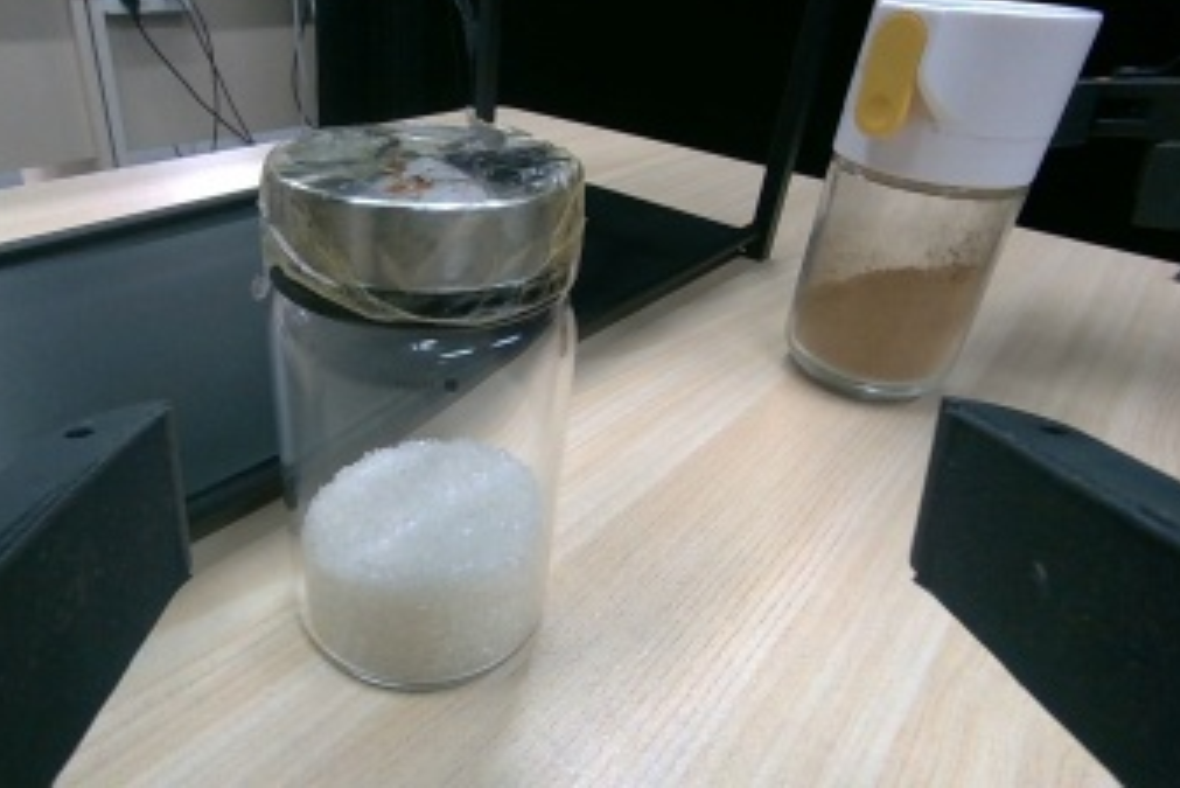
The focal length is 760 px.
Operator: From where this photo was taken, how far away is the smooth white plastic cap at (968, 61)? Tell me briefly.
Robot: 21.8 centimeters.
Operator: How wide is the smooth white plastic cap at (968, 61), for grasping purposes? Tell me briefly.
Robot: Around 6.1 centimeters across.
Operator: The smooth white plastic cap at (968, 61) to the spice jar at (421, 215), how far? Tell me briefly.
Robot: Straight line: 19.2 centimeters.
